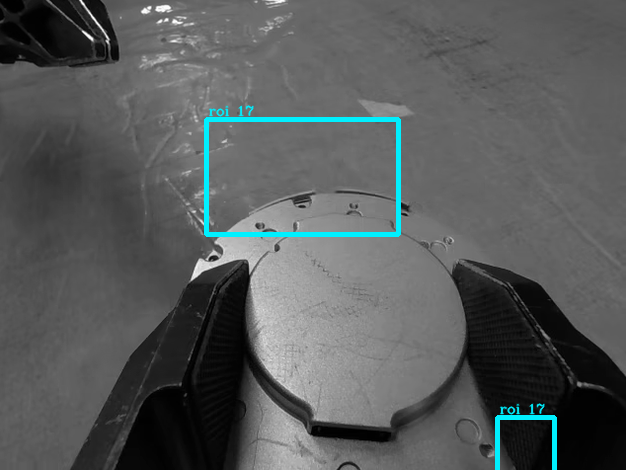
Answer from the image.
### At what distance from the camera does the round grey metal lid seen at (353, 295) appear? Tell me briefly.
9.4 cm, roughly.

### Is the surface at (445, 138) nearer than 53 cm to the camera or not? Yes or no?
yes

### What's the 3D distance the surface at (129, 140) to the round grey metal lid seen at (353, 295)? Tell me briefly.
They're about 20.4 cm apart.

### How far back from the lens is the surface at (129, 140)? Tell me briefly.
Somewhere near 23.9 cm.

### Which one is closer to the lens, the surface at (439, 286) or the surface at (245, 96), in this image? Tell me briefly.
It looks like the surface at (439, 286) is nearer.

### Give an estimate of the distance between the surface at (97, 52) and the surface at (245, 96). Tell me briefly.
approx 16.7 cm

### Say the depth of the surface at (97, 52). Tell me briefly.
I'd estimate 11.0 cm.

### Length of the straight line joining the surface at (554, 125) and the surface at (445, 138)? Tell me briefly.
Around 6.7 cm.

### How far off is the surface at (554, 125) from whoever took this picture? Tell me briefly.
It's roughly 23.0 cm from the lens.

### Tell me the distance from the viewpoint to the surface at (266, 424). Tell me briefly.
The surface at (266, 424) sits about 7.8 cm away.

